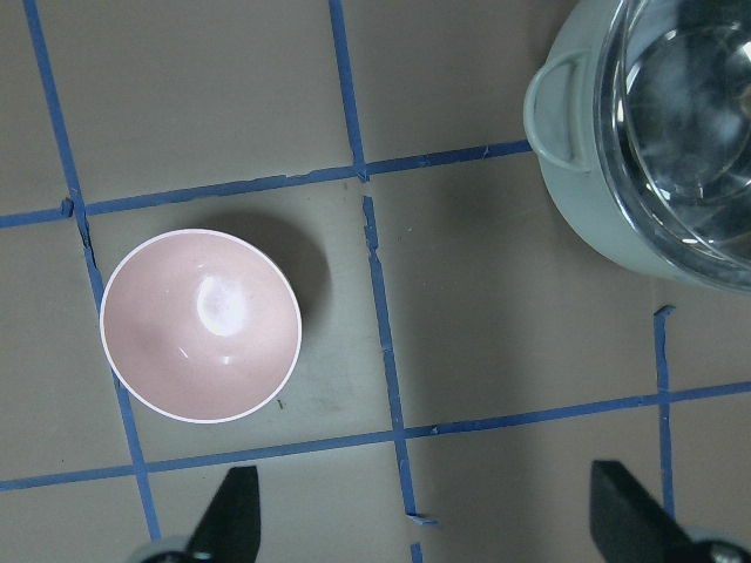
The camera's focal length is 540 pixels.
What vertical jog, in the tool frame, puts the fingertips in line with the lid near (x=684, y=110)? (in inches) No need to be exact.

6 inches up.

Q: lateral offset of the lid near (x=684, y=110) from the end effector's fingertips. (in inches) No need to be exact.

8 inches right.

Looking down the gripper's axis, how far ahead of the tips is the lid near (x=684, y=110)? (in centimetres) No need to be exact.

About 26 centimetres.

